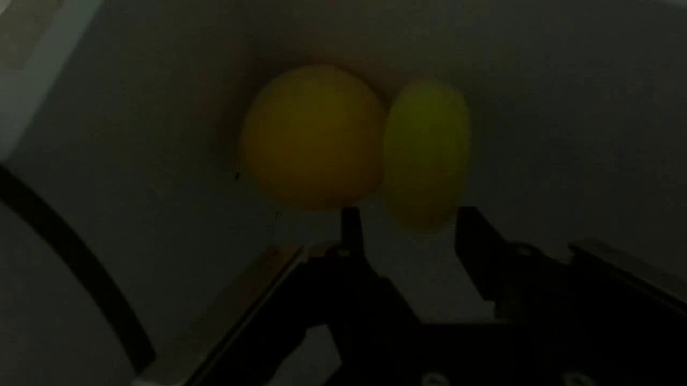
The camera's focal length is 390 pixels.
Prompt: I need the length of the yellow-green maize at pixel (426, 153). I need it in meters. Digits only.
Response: 0.059

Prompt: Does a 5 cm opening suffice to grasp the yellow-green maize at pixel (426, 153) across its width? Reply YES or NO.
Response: YES

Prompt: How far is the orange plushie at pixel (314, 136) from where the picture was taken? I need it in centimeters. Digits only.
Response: 15.6

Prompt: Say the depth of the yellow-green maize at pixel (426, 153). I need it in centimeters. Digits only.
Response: 14.2

